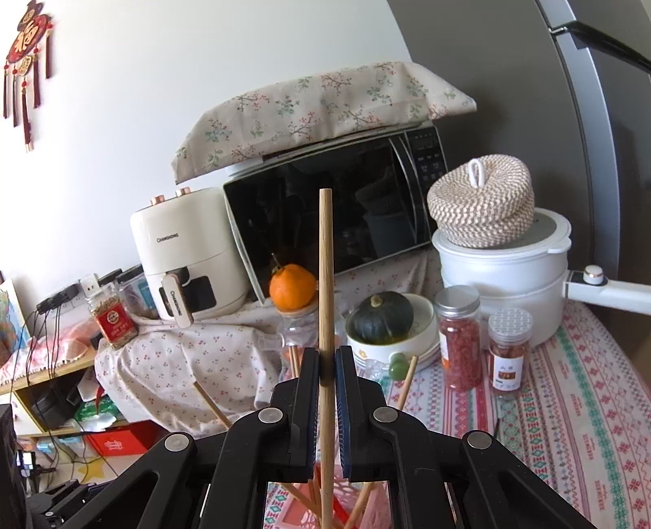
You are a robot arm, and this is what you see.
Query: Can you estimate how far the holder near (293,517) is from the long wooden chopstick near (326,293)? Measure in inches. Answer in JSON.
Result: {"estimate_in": 12.2}
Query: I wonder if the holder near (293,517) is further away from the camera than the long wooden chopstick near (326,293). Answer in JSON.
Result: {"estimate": true}
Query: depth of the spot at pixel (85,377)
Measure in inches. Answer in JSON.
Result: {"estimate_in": 27.5}
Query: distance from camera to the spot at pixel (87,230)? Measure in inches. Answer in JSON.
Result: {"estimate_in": 30.5}
